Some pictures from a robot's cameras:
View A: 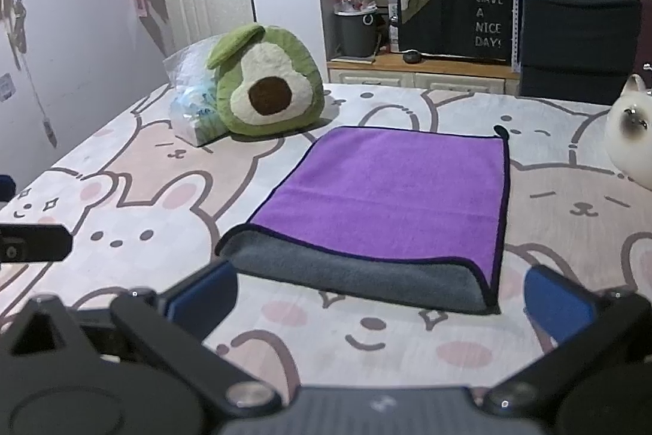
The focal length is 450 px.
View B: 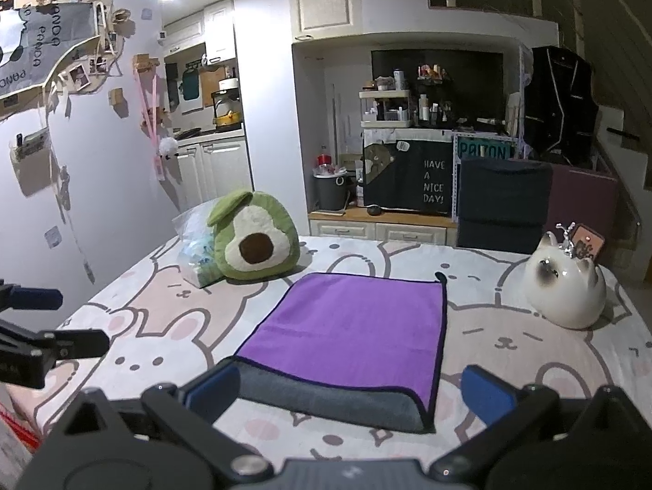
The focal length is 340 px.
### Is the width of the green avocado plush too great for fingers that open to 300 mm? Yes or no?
No.

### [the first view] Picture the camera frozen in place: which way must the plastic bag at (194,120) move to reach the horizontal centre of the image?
Right.

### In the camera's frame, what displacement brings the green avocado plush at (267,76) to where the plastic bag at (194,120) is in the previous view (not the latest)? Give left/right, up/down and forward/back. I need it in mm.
Left by 126 mm, down by 69 mm, back by 4 mm.

